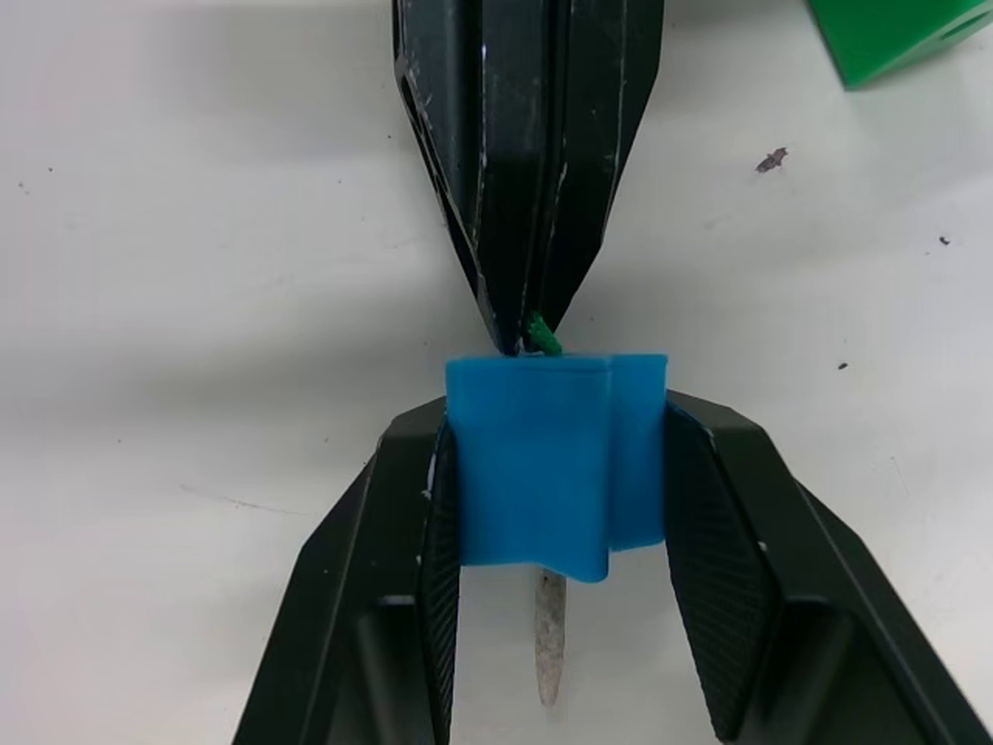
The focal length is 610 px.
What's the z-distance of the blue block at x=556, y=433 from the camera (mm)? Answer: 80
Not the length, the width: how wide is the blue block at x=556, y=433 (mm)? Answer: 29
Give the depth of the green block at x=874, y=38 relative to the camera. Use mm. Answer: 110
